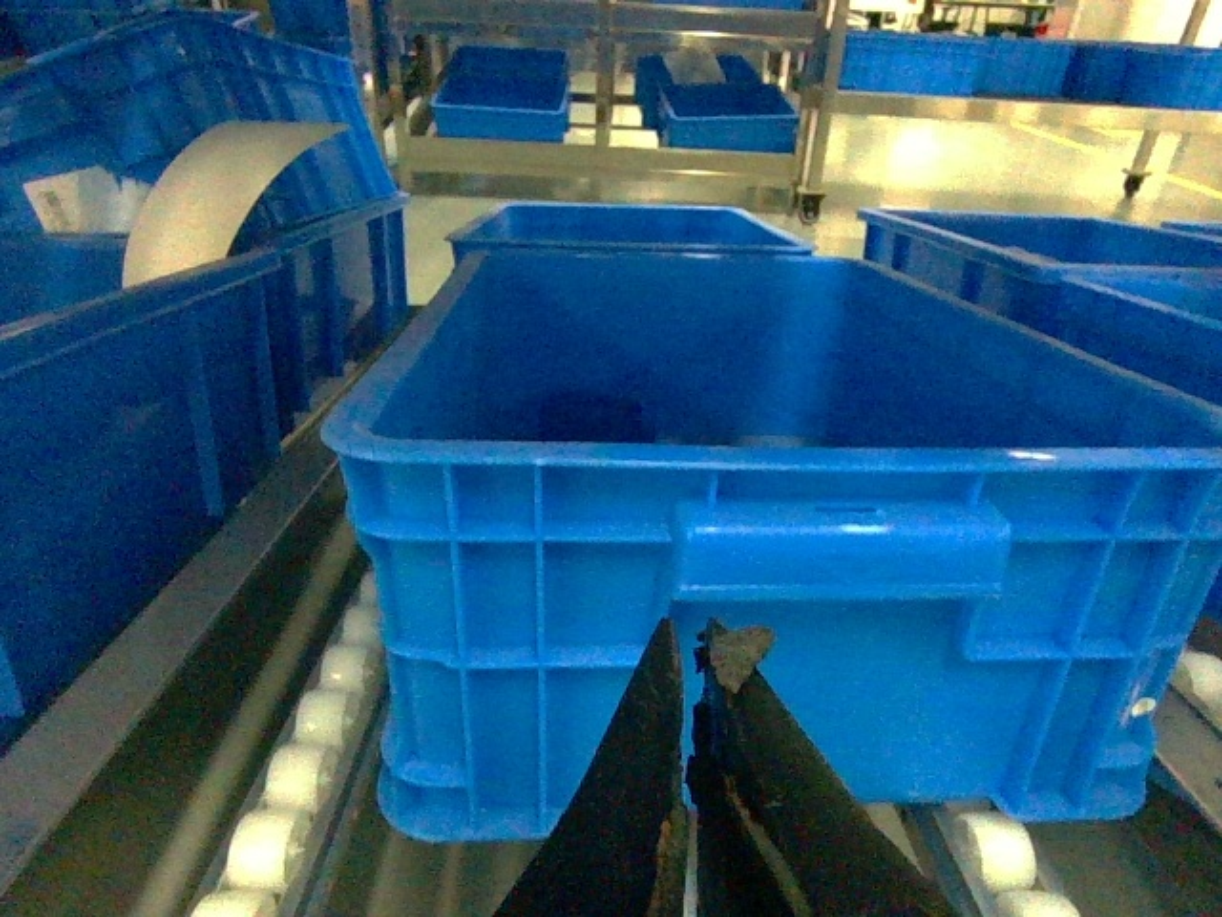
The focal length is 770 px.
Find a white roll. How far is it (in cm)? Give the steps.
Position in the image: (995, 841)
Opposite edges: (965, 858), (1030, 842)
Apparent size = √((1030 − 965)² + (858 − 842)²) = 67 px
Real size ≈ 2.6 cm
Distance = focal length × real size ÷ apparent size = 770 × 2.6 ÷ 67 = 29.9 cm
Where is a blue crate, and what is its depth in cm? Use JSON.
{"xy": [982, 562], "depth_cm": 23.7}
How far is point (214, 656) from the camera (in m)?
0.379
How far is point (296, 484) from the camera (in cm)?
53.4
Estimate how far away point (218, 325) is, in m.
0.492
